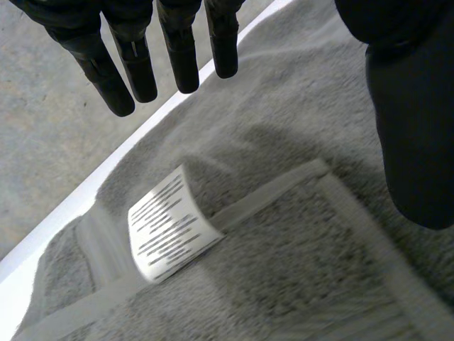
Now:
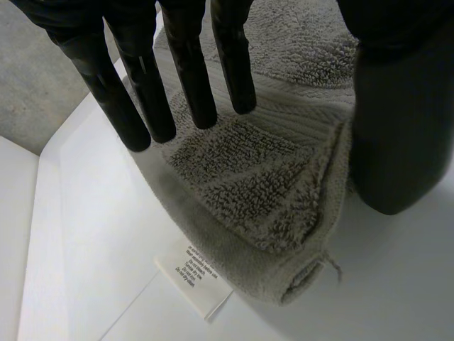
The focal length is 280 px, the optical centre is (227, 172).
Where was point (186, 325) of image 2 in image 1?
out of view
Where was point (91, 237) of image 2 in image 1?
out of view
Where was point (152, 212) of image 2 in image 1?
out of view
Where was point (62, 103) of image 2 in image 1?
[23, 220]
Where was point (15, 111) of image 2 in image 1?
out of view
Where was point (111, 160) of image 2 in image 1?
out of view
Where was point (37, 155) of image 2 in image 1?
out of view
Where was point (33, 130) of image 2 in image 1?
out of view
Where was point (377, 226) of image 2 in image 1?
out of view
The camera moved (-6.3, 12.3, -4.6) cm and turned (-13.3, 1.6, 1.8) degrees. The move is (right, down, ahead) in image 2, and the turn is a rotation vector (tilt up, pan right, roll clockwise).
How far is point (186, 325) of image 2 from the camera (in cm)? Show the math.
In image 1: out of view, so can't triangulate
Estimated depth ~ 12.6 cm
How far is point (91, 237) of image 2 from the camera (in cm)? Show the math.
In image 1: out of view, so can't triangulate
Estimated depth ~ 23.1 cm
